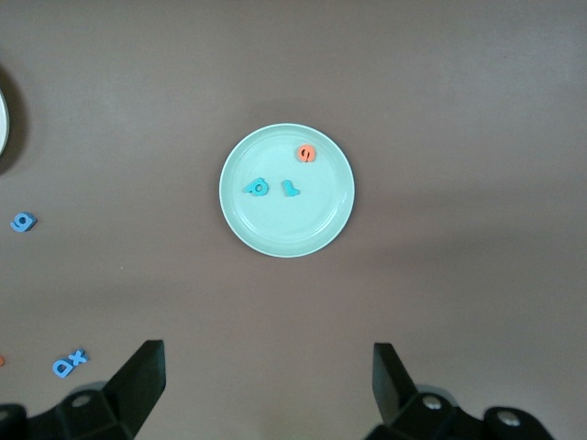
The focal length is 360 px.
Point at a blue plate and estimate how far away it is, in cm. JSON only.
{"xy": [290, 213], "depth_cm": 55.0}
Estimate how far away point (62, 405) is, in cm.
10.3
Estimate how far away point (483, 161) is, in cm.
53.9
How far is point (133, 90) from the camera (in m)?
0.51
